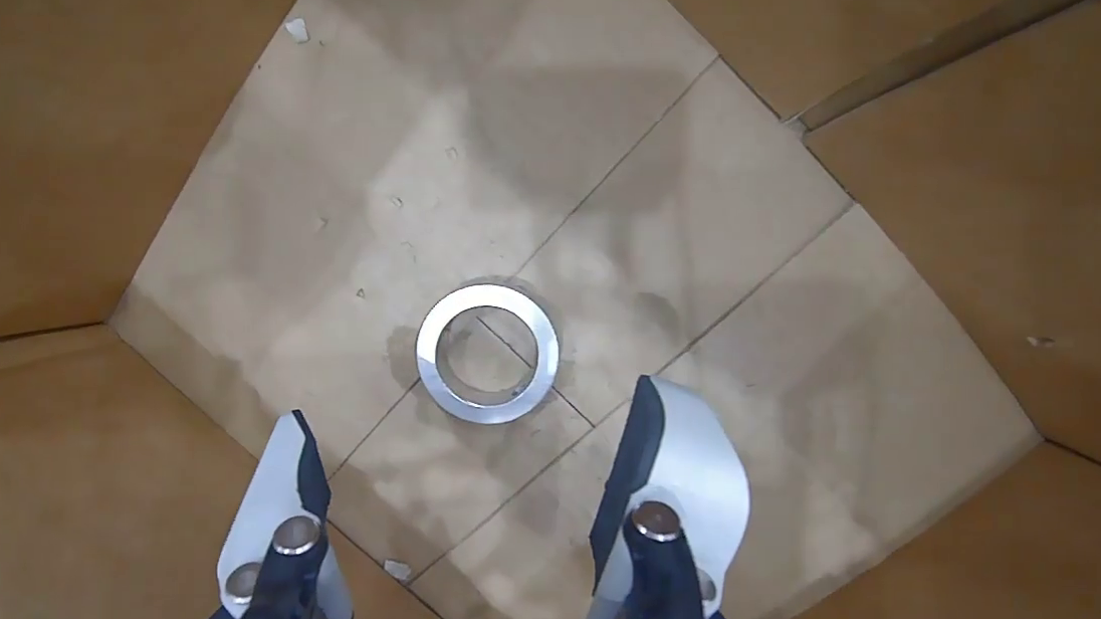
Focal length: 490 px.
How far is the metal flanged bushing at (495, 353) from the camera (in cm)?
17.8
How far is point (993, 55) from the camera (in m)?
0.08
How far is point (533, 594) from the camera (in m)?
0.21
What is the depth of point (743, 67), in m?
0.14
